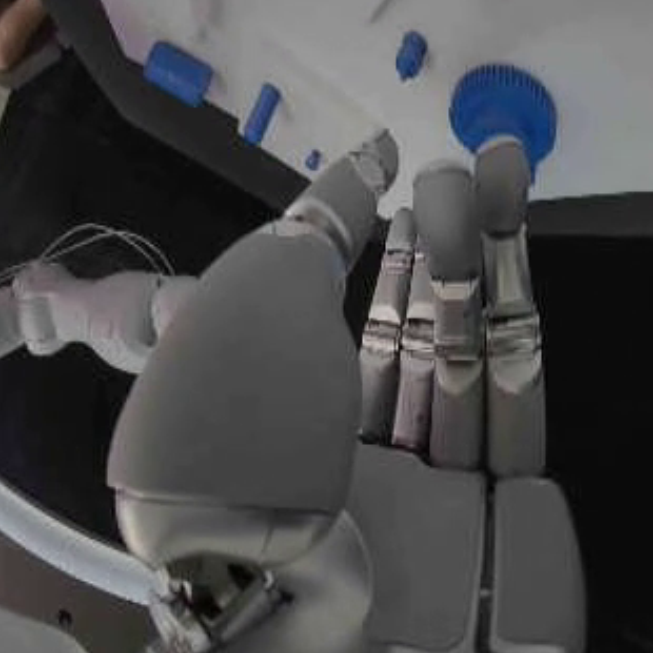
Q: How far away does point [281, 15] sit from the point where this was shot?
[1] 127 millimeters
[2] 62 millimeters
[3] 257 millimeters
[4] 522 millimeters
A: 1
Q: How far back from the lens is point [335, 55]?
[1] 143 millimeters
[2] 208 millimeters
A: 1
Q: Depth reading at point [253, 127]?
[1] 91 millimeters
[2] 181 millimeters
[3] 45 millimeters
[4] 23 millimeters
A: 2
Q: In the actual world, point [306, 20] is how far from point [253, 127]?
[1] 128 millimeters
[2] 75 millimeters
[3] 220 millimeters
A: 2
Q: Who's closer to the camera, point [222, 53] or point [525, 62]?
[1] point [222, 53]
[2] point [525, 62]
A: 2
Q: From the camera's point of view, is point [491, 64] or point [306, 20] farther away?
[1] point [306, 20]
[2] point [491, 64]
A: 1
